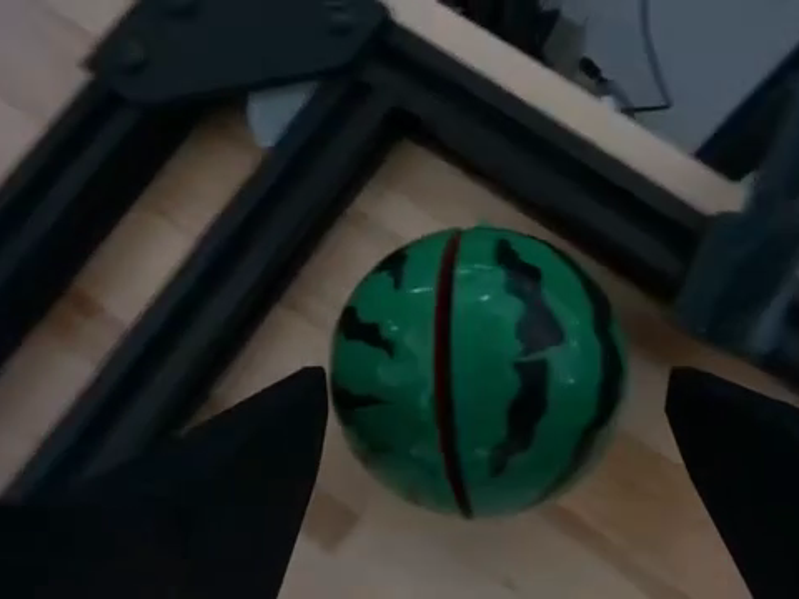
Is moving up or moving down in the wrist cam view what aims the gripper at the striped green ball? Camera frame says up.
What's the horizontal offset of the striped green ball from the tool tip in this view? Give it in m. Just about 0.005 meters left.
